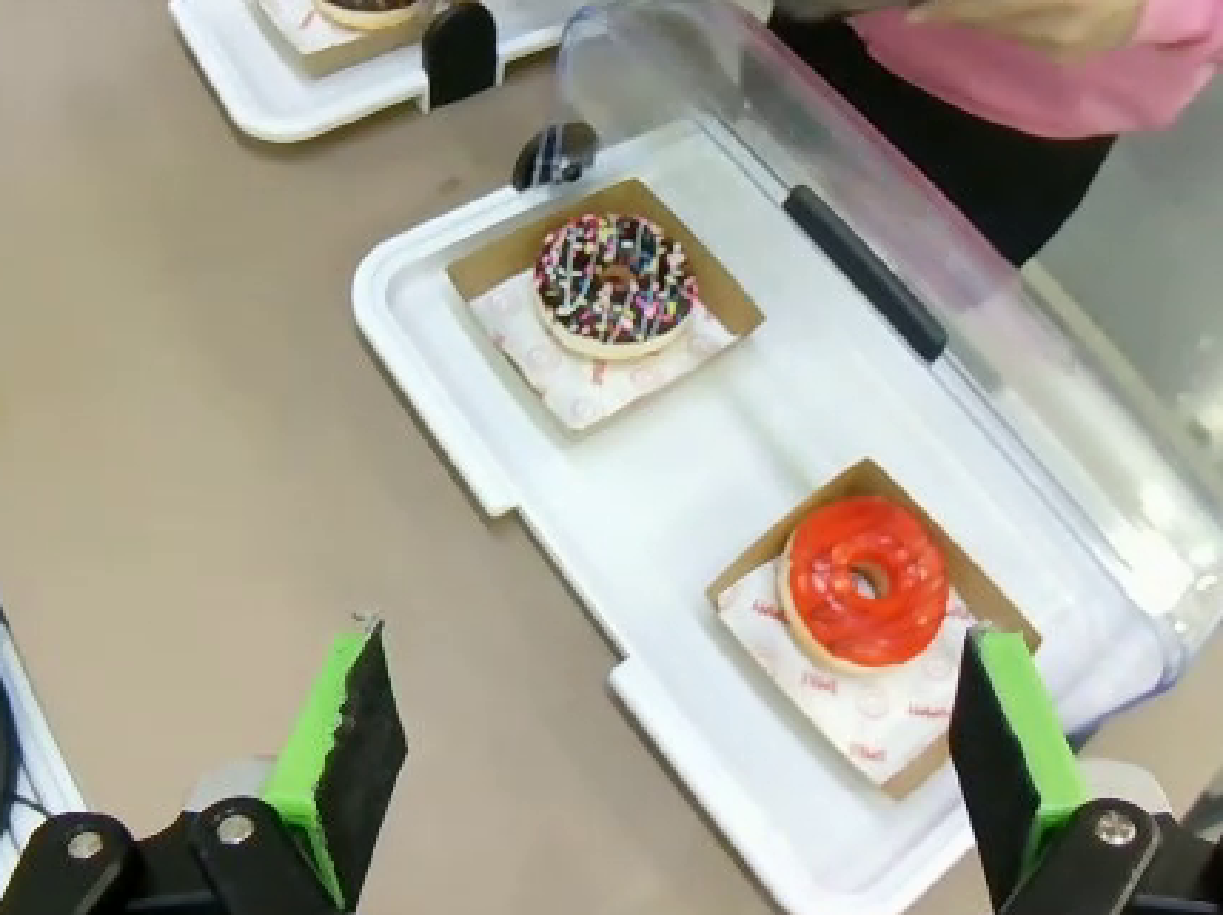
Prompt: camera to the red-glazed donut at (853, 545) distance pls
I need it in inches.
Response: about 20.6 inches

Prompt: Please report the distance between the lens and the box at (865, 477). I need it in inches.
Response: about 21.9 inches

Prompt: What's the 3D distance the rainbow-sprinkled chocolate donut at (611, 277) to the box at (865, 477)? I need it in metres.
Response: about 0.182 metres

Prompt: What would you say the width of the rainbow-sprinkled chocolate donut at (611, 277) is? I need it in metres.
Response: about 0.094 metres

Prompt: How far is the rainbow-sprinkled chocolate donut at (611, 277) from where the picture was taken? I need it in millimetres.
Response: about 588 millimetres

